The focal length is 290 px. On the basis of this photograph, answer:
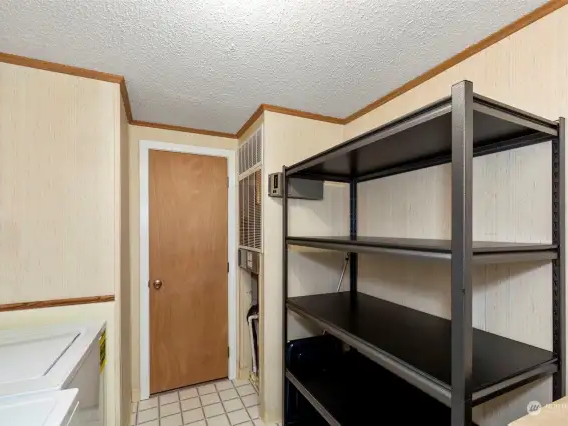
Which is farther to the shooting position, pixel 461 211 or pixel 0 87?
pixel 0 87

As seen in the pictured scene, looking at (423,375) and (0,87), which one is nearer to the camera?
(423,375)

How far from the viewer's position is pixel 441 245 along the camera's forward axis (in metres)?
0.98

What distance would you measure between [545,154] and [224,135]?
87.5 inches

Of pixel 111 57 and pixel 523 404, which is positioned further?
pixel 111 57

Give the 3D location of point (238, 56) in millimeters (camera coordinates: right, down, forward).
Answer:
(-227, -779, 1423)

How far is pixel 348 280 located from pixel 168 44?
1.89 metres

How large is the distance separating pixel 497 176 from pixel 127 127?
7.86ft

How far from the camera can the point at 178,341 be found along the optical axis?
2.44m

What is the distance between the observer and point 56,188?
150 cm

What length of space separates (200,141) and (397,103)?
64.3 inches

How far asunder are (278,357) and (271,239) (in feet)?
2.78

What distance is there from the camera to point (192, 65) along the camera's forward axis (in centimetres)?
151

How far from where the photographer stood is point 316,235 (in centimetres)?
217

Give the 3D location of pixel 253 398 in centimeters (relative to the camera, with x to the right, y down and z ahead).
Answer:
(-25, 150, 231)

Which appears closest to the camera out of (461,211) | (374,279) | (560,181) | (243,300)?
(461,211)

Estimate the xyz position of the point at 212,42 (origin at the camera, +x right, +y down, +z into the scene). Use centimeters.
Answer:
(-33, -78, 131)

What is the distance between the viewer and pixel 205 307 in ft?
8.29

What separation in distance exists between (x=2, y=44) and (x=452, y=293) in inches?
83.6

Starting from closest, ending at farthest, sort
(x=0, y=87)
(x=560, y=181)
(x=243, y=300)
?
(x=560, y=181) → (x=0, y=87) → (x=243, y=300)

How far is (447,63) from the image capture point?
4.82ft

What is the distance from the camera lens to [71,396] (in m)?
0.86

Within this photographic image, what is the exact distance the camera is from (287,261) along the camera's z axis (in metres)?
1.94
